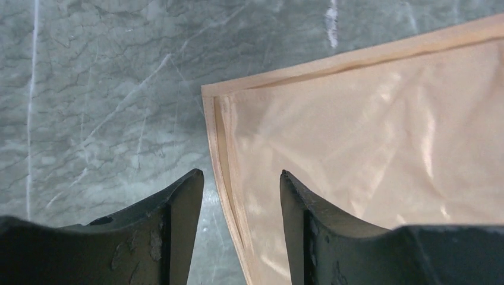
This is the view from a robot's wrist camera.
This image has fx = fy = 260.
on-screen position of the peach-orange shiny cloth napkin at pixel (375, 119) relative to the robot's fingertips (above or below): above
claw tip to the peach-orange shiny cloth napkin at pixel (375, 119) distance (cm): 12.9
